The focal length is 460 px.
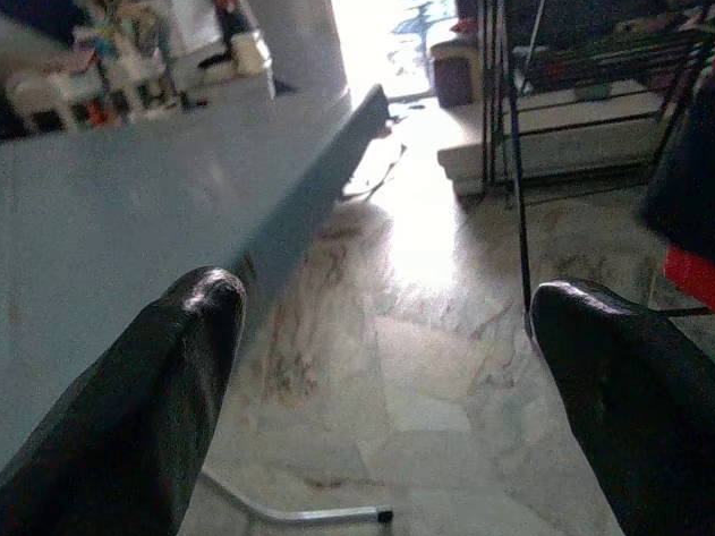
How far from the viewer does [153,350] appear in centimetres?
6.5

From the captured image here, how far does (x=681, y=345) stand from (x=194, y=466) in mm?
77

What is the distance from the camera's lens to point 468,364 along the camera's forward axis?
1078mm

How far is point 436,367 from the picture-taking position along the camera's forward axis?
1.090 metres

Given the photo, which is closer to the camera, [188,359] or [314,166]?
[188,359]

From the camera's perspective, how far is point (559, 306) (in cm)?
8.9

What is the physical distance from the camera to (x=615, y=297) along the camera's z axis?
0.262 feet

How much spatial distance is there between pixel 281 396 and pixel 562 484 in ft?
2.062

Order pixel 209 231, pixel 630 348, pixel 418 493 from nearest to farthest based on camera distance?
pixel 630 348 < pixel 209 231 < pixel 418 493

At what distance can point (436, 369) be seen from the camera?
108.3 cm

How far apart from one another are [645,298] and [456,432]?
62.1 centimetres

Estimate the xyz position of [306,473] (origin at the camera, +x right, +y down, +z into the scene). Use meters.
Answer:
(-0.103, 0.414, 0.927)

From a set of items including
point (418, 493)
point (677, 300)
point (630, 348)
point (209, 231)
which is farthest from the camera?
point (677, 300)

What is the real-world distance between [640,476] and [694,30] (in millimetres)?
1605

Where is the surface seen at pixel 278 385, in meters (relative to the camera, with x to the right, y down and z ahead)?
(-0.196, 0.292, 1.141)

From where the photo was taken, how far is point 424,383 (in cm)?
105.3

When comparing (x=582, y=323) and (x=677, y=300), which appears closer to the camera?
(x=582, y=323)

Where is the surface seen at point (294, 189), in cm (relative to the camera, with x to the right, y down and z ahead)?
(-4.2, -5.1, 30.4)

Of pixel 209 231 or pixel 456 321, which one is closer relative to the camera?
pixel 209 231

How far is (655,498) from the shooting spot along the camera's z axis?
6.6 cm

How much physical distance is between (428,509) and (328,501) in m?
0.190

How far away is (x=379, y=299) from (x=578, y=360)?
1.267m

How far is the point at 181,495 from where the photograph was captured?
0.232 ft
